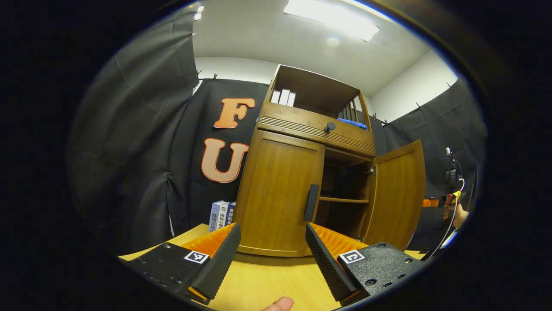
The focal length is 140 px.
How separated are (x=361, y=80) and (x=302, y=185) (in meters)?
2.61

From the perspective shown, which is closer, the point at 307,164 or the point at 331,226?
the point at 307,164

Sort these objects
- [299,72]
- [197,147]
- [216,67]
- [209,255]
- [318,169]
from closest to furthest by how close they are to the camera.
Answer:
[209,255], [318,169], [299,72], [197,147], [216,67]

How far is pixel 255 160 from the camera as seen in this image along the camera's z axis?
0.46 metres

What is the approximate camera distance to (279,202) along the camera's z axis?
1.421 ft

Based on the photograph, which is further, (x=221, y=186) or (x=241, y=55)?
(x=241, y=55)

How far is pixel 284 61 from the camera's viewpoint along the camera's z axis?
1770 mm

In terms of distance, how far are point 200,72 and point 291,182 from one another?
1.41 meters

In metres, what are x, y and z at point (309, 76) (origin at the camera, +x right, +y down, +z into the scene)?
(0.228, -0.599, 0.723)

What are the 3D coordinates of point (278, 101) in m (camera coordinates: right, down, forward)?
(0.022, -0.331, 0.653)

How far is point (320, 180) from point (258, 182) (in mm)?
216

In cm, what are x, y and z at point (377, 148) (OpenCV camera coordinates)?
(96.9, -10.5, 102.1)

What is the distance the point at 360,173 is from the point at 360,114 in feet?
2.45

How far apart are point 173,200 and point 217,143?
0.59m

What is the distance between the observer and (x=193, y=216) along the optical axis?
2.709 ft

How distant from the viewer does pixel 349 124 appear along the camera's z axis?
1.814 ft

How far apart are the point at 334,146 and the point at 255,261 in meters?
0.59

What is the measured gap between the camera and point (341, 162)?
70.1 centimetres

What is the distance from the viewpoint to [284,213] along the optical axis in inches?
16.78

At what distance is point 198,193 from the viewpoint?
33.41 inches

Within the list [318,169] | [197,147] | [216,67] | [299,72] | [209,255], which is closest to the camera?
[209,255]

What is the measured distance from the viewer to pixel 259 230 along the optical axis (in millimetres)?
405

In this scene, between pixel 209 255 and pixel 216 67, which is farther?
pixel 216 67
